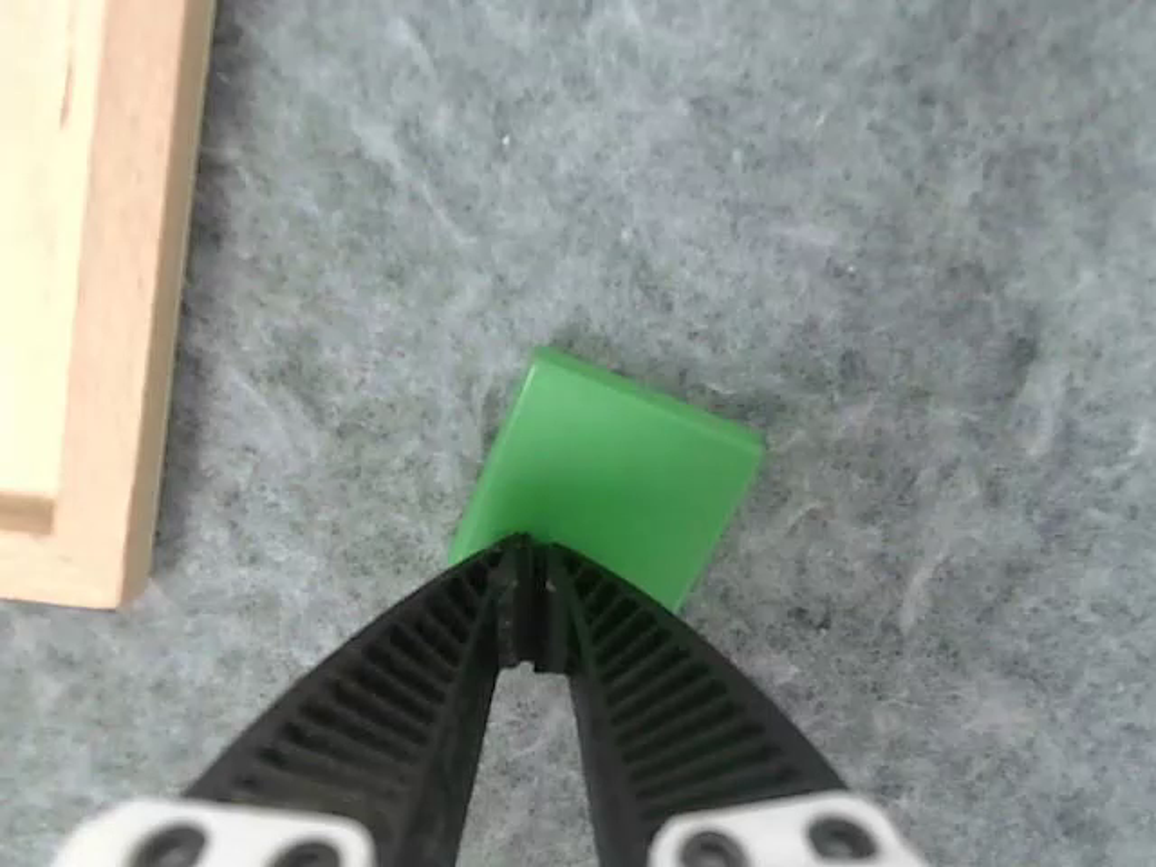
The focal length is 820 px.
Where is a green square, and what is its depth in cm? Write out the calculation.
Pixel: (616, 470)
Endpoints: (491, 451), (716, 541)
Size in the image = sqrt((716 - 491)^2 + (541 - 451)^2) = 242 px
Real size ≈ 3.5 cm
Depth = focal length * real size / size in the image = 820 * 3.5 / 242 = 11.9 cm
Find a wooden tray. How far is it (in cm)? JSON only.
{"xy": [102, 76], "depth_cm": 10.0}
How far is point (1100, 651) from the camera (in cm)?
13.8
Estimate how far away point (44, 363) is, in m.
0.111
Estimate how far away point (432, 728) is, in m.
0.086
